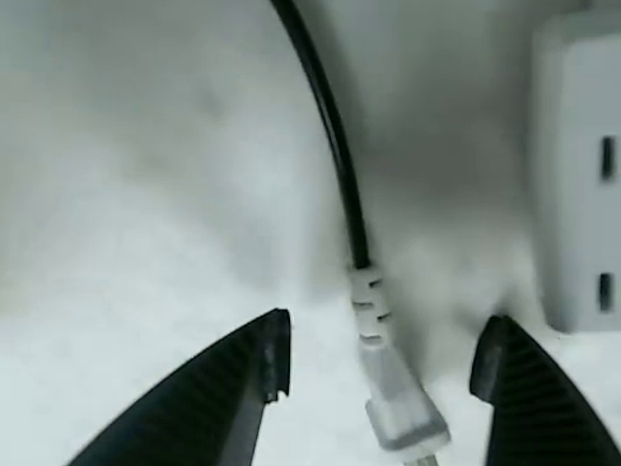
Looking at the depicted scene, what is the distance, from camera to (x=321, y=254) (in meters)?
0.125

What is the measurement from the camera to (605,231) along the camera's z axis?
0.296 ft

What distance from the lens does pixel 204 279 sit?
13.4cm

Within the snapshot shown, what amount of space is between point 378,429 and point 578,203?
0.246ft

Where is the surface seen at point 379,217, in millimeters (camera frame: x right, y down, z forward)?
(14, -3, 118)

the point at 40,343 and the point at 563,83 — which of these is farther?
the point at 40,343

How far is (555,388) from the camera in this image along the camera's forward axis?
0.325ft

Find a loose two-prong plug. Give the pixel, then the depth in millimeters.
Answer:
[398, 411], 131 millimeters

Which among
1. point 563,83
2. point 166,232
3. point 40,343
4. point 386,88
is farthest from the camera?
point 40,343

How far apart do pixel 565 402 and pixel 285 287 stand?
0.062 m

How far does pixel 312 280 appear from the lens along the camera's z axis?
0.128 m

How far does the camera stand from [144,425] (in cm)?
9.5

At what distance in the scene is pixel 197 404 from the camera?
0.101 m

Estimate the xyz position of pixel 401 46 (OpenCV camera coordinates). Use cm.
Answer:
(1.6, -3.3, 10.3)

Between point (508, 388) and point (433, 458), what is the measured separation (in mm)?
48

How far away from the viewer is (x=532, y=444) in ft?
0.283
